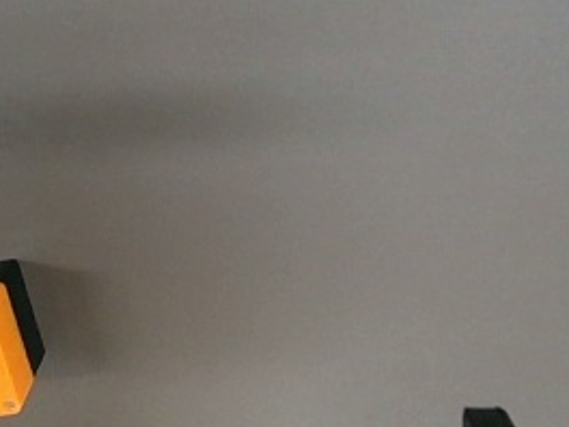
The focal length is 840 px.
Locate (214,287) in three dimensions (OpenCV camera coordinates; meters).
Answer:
(-0.048, 0.049, 0.573)

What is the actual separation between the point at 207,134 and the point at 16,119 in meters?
0.12

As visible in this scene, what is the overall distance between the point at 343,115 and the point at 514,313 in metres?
0.19

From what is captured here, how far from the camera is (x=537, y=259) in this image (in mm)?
566

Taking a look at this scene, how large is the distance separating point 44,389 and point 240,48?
288 mm

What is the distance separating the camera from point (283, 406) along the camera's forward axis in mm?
615

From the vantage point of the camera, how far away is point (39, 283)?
0.57 m

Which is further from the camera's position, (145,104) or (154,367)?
(154,367)

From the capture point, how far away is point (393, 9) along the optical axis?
492 mm

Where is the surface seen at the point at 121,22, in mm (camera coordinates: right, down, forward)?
(-99, -115, 494)

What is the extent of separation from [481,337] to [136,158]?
0.876 feet

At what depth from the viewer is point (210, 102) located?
1.695 feet

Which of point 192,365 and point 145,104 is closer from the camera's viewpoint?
point 145,104

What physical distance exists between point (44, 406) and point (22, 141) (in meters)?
0.20

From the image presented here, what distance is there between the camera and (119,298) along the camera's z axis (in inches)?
22.68

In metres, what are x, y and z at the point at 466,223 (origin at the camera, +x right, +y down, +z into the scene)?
(0.119, 0.005, 0.554)

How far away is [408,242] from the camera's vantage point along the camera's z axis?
560mm

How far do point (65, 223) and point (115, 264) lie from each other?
0.142ft

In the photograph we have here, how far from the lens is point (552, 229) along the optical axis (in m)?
0.56

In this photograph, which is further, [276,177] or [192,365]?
[192,365]

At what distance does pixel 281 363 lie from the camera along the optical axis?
600 mm
